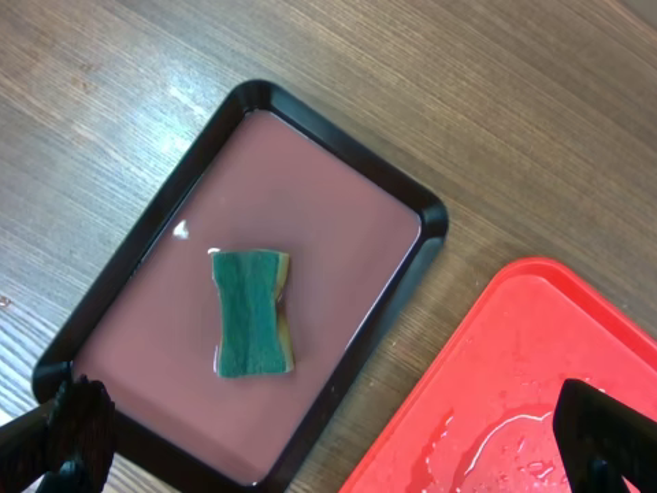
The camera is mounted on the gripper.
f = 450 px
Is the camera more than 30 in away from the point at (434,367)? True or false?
false
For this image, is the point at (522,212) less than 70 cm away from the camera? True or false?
true
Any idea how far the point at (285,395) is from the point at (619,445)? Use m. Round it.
about 0.29 m
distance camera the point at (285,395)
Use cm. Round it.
about 34 cm
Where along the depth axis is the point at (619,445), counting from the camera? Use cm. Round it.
about 7 cm
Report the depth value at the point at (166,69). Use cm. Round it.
about 35 cm
